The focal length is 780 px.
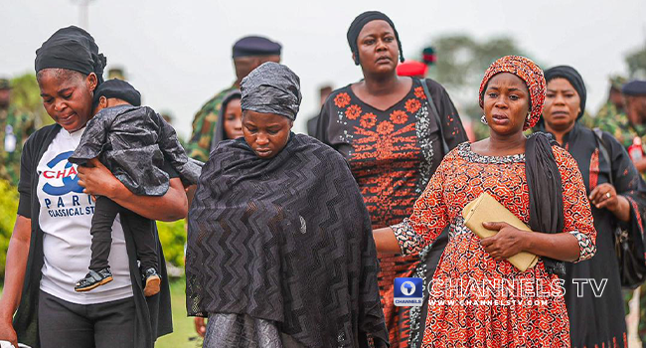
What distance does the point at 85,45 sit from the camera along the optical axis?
3.89 meters

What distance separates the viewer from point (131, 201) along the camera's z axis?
3.63 m

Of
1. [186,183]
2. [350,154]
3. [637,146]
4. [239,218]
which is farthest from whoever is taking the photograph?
[637,146]

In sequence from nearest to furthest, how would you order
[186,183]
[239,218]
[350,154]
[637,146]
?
[239,218] < [186,183] < [350,154] < [637,146]

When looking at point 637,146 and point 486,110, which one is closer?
point 486,110

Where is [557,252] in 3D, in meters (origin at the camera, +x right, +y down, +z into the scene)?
(1.08, 0.36, 3.62)

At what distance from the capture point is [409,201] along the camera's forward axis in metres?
4.88

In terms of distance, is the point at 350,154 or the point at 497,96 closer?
the point at 497,96

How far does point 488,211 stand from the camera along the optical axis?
11.9 feet

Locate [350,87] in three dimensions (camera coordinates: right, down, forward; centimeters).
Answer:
(18, -59, 529)

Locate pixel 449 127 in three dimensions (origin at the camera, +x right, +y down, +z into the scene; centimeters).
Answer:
(81, -29, 499)

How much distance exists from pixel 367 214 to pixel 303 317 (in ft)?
1.81

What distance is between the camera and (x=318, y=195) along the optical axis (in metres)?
3.46

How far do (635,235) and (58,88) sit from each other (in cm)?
366

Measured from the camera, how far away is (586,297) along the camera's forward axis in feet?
16.3

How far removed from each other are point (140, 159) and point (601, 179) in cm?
307

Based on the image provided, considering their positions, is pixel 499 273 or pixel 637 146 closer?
pixel 499 273

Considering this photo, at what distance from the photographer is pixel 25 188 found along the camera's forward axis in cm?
390

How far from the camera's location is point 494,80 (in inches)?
150

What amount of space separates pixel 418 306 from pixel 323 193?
1706mm

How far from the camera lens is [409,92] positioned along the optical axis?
508 centimetres

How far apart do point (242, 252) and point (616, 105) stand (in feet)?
31.5

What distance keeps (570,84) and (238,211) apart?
3.03 m
